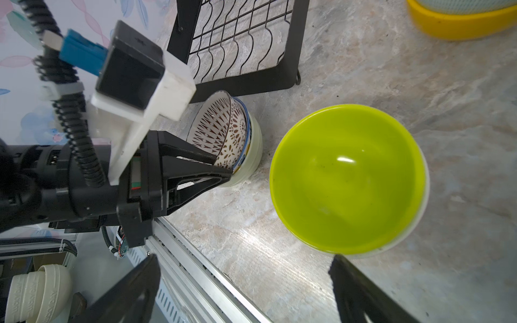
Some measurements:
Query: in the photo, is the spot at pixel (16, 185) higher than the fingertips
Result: Yes.
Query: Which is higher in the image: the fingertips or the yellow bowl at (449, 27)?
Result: The yellow bowl at (449, 27).
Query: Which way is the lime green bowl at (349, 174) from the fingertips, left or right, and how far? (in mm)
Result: Right: 102 millimetres.
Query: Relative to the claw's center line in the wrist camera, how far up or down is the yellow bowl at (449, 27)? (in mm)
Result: Up: 115 millimetres.
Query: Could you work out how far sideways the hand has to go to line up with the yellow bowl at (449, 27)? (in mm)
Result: Right: 177 millimetres.
